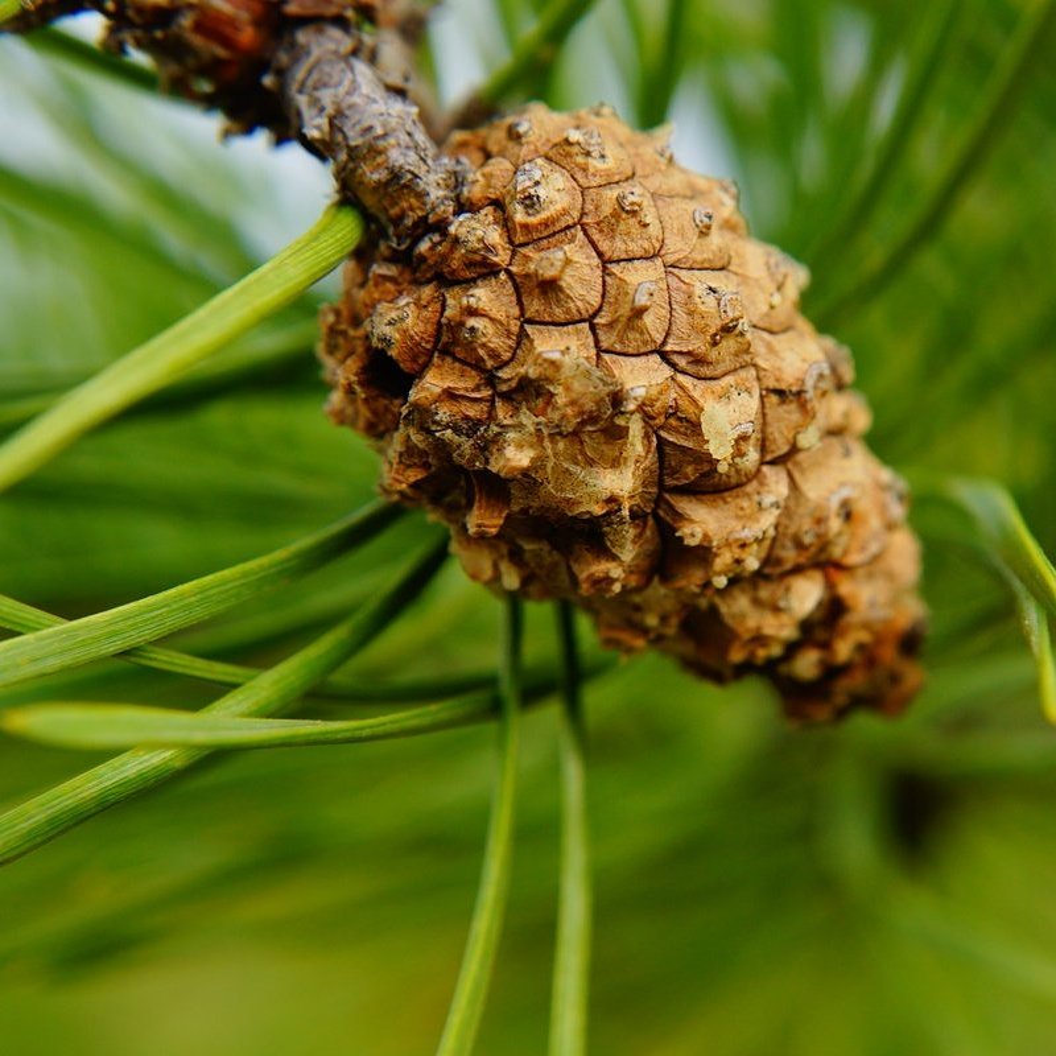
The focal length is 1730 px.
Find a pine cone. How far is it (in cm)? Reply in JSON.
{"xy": [634, 412], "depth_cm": 10.8}
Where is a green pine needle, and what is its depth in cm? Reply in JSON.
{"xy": [93, 58], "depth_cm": 13.3}
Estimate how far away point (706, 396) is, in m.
0.11
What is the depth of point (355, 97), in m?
0.11
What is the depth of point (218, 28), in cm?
11.8
